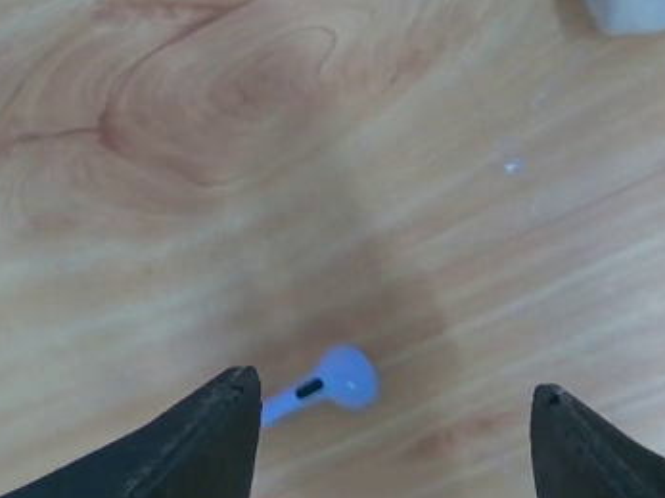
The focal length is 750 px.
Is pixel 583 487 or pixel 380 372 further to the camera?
pixel 380 372

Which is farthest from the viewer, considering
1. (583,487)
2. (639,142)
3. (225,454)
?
(639,142)

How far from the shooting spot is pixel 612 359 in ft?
0.61

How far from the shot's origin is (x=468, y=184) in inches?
7.36

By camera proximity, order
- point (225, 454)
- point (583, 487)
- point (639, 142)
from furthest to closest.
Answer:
point (639, 142)
point (225, 454)
point (583, 487)

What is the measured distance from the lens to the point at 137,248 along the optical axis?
0.20 metres

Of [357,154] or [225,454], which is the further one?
[357,154]

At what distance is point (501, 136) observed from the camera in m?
0.19

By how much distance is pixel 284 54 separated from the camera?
189 millimetres

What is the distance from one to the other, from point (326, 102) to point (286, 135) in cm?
1.3

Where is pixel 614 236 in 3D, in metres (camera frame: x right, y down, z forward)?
(0.071, -0.003, 0.185)

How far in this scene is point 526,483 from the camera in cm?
19.0

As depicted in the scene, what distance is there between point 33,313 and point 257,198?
65 millimetres

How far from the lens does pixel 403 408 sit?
0.628 ft

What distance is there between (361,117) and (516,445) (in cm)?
9.3

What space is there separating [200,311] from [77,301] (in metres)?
0.03

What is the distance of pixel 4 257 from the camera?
0.20 metres

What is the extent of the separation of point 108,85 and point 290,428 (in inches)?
3.85

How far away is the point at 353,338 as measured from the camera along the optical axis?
19.1 cm

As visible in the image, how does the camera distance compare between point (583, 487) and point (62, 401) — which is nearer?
point (583, 487)

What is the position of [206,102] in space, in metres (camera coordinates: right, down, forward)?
(-0.031, -0.036, 0.191)

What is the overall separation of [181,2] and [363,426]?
0.12 m

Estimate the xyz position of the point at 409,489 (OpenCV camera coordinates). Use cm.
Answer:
(2.0, 6.3, 19.2)
